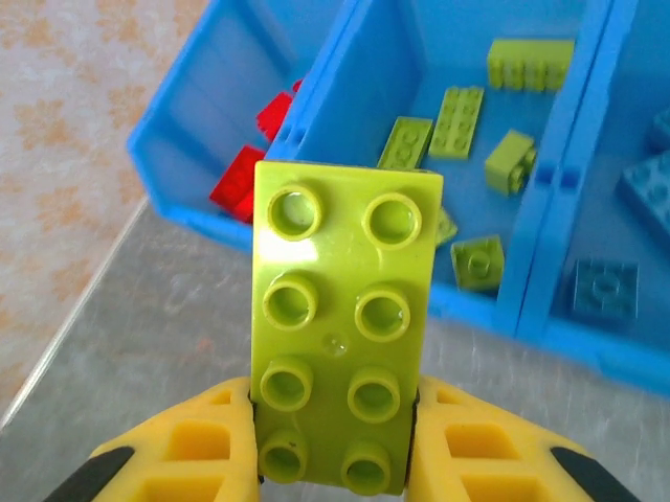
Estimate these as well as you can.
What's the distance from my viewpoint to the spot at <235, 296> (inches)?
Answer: Depth: 14.5 in.
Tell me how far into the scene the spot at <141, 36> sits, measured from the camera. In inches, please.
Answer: Somewhere near 18.7 in.
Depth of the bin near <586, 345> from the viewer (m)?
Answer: Looks like 0.205 m.
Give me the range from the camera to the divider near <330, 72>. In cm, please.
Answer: Looks like 26.5 cm.
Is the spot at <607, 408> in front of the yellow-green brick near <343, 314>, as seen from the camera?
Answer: No.
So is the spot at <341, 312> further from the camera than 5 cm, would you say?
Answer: Yes.
